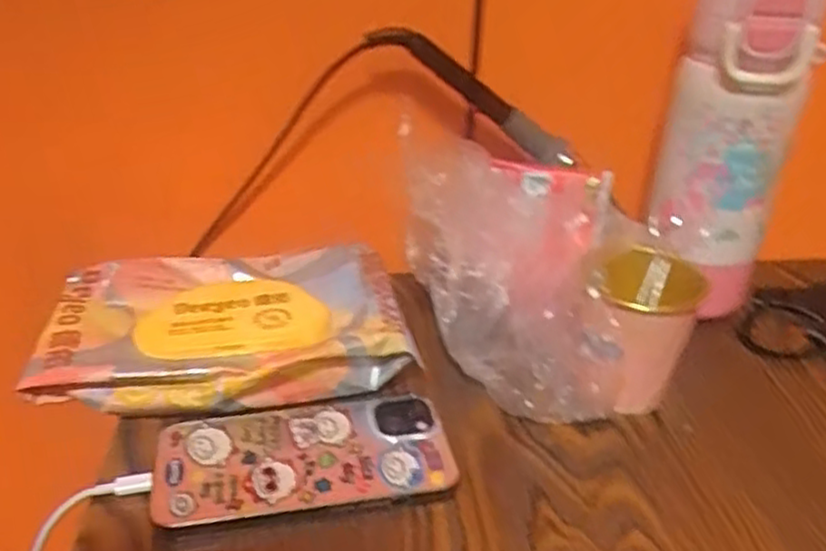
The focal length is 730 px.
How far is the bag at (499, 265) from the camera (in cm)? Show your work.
Edge pixels: (515, 163), (515, 416)
Physical size parallel to the image plane ≈ 14.6 cm
Size in pixels = 416 - 163 = 253 px
Depth = focal length * physical size / size in pixels = 730 * 14.6 / 253 = 42.1 cm
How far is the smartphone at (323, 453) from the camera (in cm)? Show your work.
Edge pixels: (153, 479), (448, 438)
Physical size parallel to the image plane ≈ 15.4 cm
Size in pixels = sqrt((448 - 153)^2 + (479 - 438)^2) = 298 px
Depth = focal length * physical size / size in pixels = 730 * 15.4 / 298 = 37.7 cm
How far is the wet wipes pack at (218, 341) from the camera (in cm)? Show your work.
Edge pixels: (19, 379), (419, 354)
Physical size parallel to the image plane ≈ 24.4 cm
Size in pixels = sqrt((419 - 19)^2 + (379 - 354)^2) = 401 px
Depth = focal length * physical size / size in pixels = 730 * 24.4 / 401 = 44.4 cm
